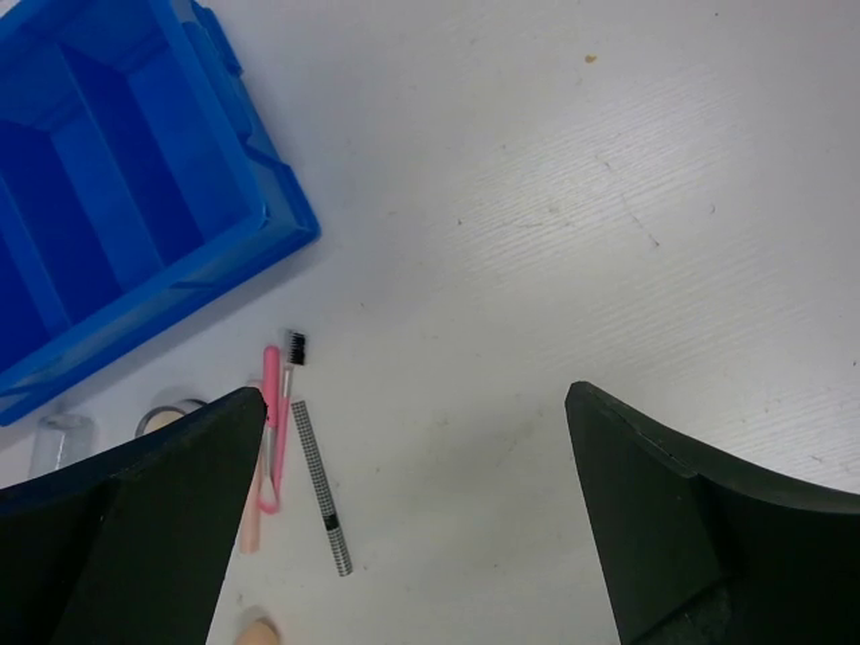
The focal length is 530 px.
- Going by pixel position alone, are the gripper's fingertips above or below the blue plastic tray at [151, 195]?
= below
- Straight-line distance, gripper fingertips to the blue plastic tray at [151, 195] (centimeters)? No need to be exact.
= 30
